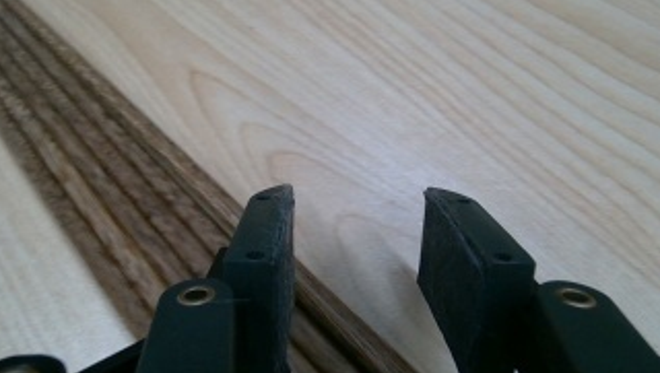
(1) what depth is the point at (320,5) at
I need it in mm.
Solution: 172
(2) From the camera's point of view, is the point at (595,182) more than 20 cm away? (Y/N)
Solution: N
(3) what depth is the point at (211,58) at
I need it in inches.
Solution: 6.3
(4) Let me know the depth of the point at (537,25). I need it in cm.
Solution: 16.1
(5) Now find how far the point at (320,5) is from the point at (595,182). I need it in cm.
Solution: 11.2
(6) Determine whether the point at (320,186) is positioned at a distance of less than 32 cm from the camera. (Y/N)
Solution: Y
